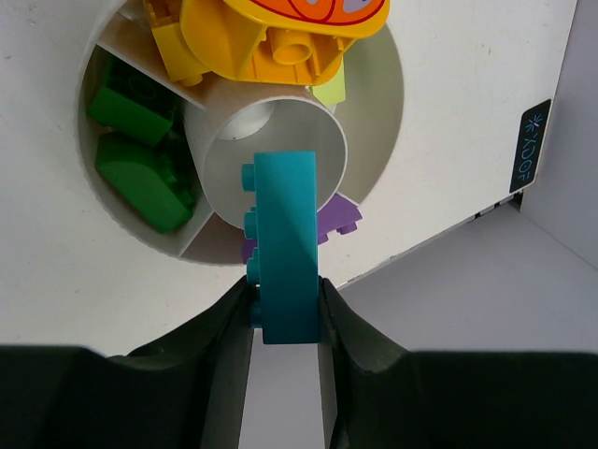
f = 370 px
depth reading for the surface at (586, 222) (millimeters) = 395
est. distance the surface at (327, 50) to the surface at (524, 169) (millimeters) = 385
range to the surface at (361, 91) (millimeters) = 208
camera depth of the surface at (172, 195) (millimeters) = 177
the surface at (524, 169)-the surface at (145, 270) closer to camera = surface at (145, 270)
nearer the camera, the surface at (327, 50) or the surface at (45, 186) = surface at (327, 50)
